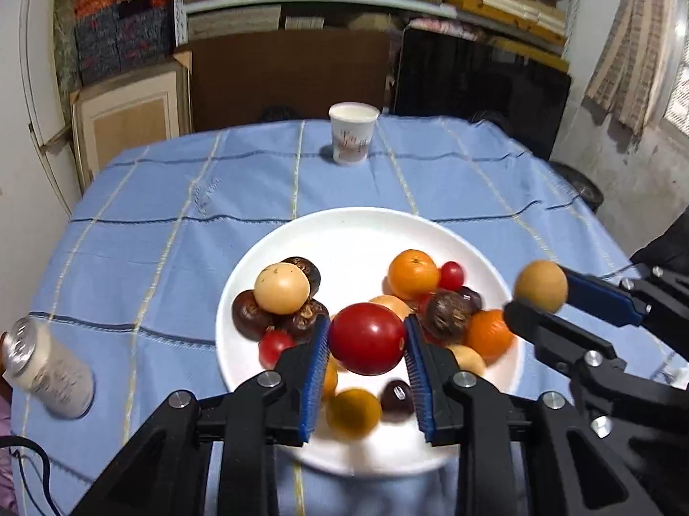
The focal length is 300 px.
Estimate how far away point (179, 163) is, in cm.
41.7
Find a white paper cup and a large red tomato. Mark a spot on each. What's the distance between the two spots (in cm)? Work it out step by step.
White paper cup: at (353, 132), depth ≈ 40.2 cm
Large red tomato: at (367, 338), depth ≈ 10.3 cm
Offset in the image plane ≈ 20.0 cm
Depth offset = 40.2 - 10.3 = 29.9 cm
Straight-line distance = √(offset in the image plane² + depth offset²) = √(20.0² + 29.9²) = 36.0 cm
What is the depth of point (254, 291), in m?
0.217
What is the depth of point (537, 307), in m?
0.106
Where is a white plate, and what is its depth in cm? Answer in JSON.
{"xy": [351, 232], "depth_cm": 31.4}
